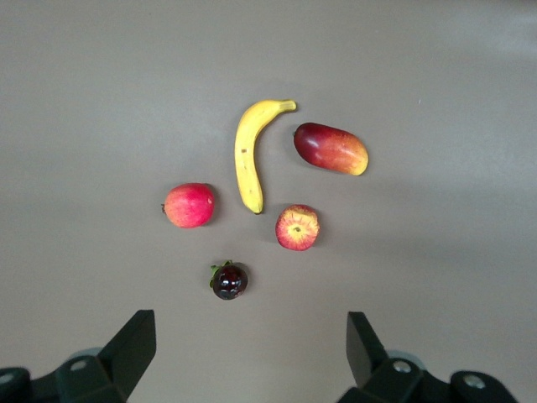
**Question:** Give the along-axis distance from the fingertip plane to the dark round fruit.
**Answer:** 37.1 cm along the approach axis.

**Question:** Give the along-axis distance from the fingertip plane to the apple at 297,224.
**Answer:** 33.6 cm along the approach axis.

**Question:** Give the along-axis distance from the fingertip plane to the banana.
**Answer:** 36.3 cm along the approach axis.

